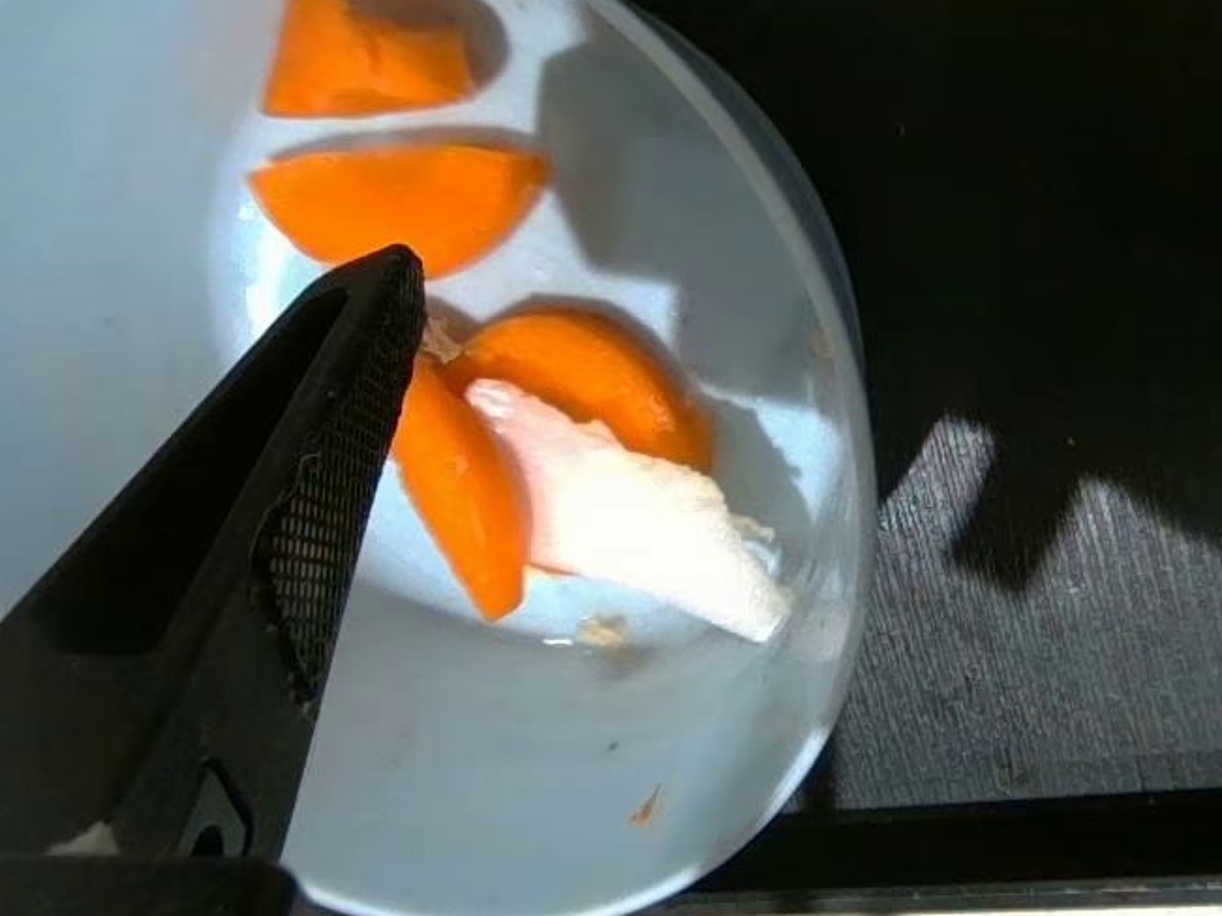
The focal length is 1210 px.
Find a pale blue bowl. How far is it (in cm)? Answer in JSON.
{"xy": [79, 222], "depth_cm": 14.6}
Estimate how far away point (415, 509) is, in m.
0.150
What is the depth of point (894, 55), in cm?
15.1
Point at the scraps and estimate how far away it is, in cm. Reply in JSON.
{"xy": [406, 203], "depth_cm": 14.8}
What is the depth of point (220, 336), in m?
0.157
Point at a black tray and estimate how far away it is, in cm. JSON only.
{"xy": [1147, 34], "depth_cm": 14.1}
